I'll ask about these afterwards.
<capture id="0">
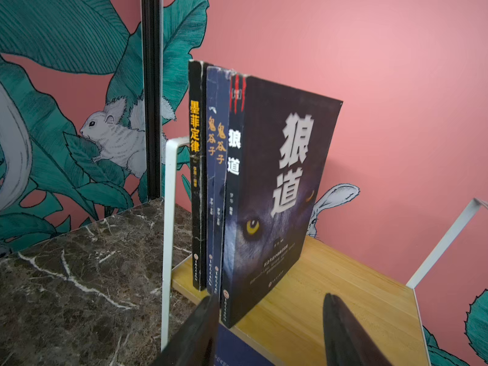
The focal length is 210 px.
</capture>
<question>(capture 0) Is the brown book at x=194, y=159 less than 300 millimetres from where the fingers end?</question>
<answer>Yes</answer>
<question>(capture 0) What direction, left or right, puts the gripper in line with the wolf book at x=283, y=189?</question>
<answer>right</answer>
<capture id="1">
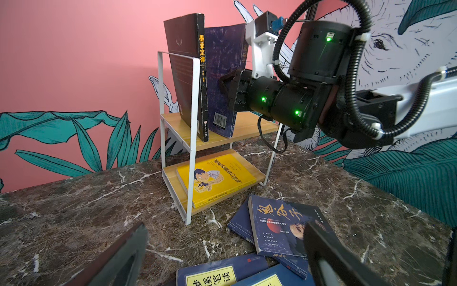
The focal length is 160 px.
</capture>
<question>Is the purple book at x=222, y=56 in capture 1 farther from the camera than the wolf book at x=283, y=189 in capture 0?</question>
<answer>Yes</answer>
